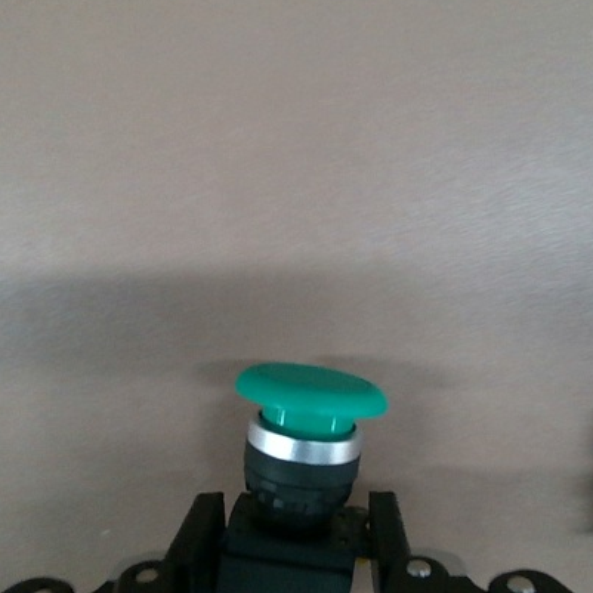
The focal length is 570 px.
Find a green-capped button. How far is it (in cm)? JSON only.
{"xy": [311, 401], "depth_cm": 13.0}
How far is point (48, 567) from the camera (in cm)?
18.1
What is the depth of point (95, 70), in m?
0.168
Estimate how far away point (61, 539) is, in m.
0.180
